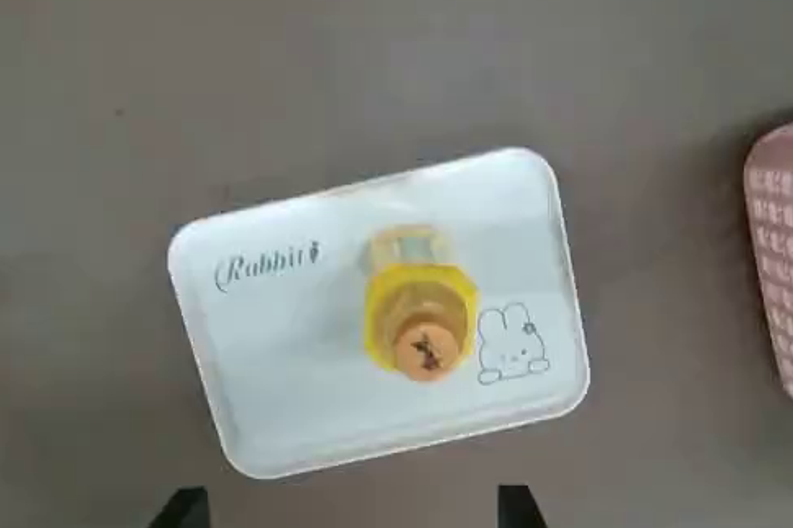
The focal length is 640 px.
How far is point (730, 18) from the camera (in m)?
0.47
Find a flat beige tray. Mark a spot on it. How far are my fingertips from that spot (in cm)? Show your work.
Where the fingertips would meet: pixel (358, 500), depth ≈ 15.6 cm
Flat beige tray: pixel (278, 375), depth ≈ 51.5 cm
Ahead = object depth - fingertip depth = 51.5 - 15.6 = 35.9 cm
Right of the fingertips ≈ -8.4 cm
Down from the fingertips ≈ 2.4 cm
Distance = √(ahead² + right² + down²) = √(35.9² + (-8.4)² + 2.4²) = 36.9 cm
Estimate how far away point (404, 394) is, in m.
0.52
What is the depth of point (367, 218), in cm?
49.1
